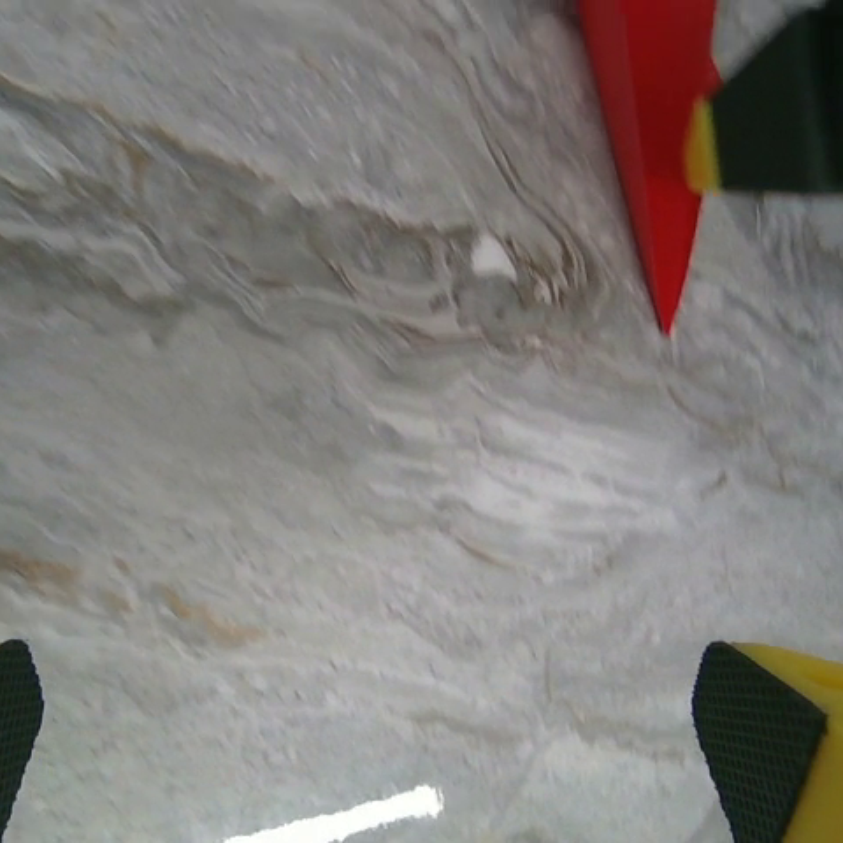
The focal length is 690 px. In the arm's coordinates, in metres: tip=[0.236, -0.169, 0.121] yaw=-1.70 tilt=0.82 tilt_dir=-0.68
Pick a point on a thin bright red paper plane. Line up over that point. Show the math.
Thin bright red paper plane: at (647, 44)
Going straight down, the gripper lands at: (170, 631)
Error right in the picture ~ 0.185 m
Error up in the picture ~ 0.241 m
Picture right, in the arm's axes = (cos(yaw), sin(yaw)) = (cos(-1.70), sin(-1.70)) = (-0.129, -0.992)
Picture up, in the arm's axes = (-sin(yaw), cos(yaw)) = (0.992, -0.129)
Move = error right * picture right + error up * picture up = 0.185 * (-0.129, -0.992) + 0.241 * (0.992, -0.129) = (0.215, -0.215) m
New position = tip + move = (0.236, -0.169) + (0.215, -0.215) = (0.451, -0.384) m
Distance to move = sqrt(0.215**2 + (-0.215)**2) = 0.304 m
Already lined up (within 0.02 m)? 0.304 >= 0.02, so no
